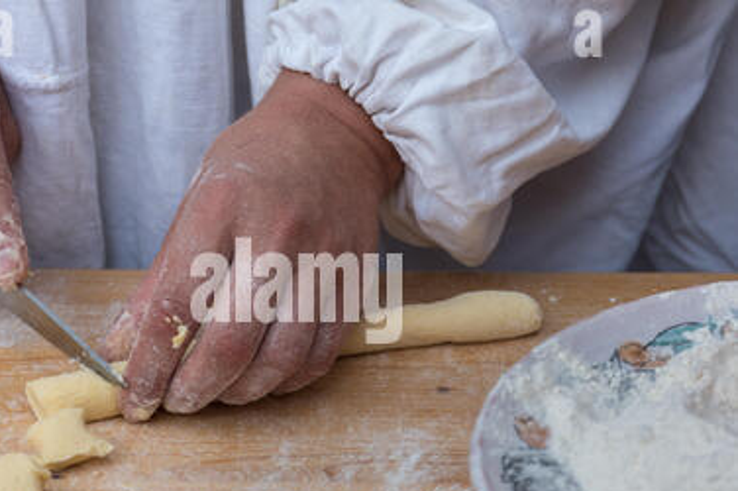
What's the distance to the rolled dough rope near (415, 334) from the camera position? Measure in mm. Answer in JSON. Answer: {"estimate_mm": 713}
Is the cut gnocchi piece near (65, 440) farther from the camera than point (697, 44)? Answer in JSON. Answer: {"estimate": false}
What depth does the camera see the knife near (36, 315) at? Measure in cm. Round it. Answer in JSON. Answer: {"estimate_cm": 68}
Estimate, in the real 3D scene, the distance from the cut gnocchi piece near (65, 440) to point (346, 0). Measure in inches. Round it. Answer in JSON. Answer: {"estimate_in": 10}
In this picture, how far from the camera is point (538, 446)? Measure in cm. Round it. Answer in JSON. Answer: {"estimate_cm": 59}
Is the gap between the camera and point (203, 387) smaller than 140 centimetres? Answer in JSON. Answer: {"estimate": true}
